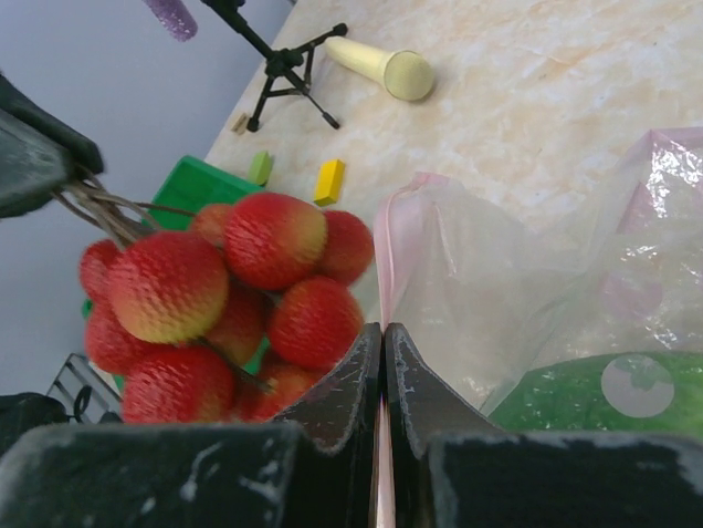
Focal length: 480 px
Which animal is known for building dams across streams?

Beavers are known for building dams across streams.

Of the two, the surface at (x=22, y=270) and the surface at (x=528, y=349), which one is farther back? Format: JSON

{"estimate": "surface at (x=22, y=270)"}

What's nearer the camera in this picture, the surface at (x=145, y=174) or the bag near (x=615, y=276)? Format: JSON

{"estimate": "bag near (x=615, y=276)"}

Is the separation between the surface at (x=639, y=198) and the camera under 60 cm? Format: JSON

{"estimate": true}

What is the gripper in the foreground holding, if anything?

It is pinching the pinkish edge of a clear plastic bag.

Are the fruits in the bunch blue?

No, they are mostly red with some yellow patches.

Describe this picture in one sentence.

A gripper pinches the edge of a clear plastic bag over a pale marbled surface, with a bunch of red lychee-like fruit hanging at the left and a small black tripod, a pale yellow object and small blocks farther back.

